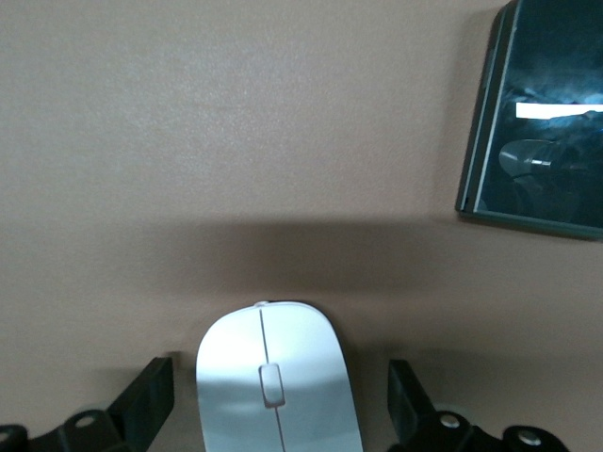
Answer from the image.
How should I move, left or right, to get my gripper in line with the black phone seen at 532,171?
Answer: right
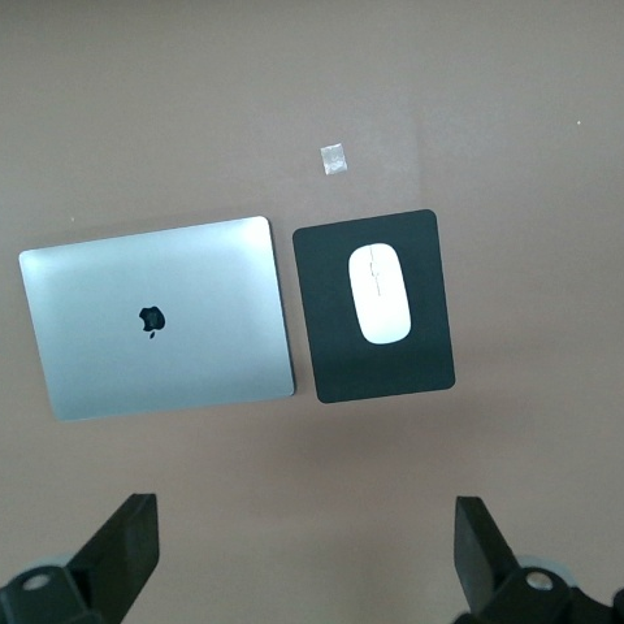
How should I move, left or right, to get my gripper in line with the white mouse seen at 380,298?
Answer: right
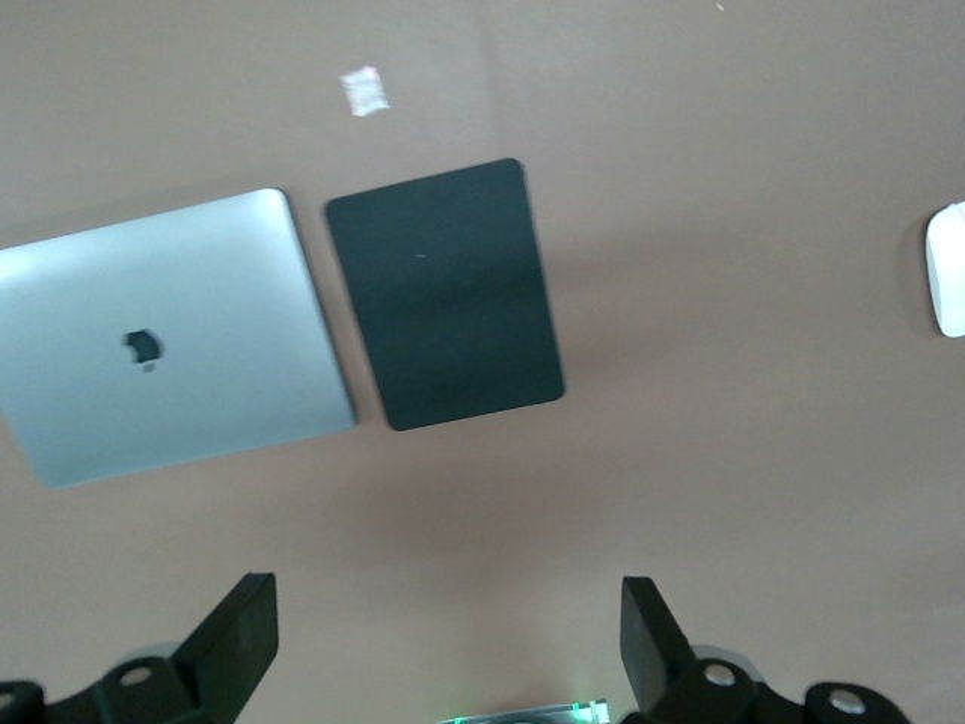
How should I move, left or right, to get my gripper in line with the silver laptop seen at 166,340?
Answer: left
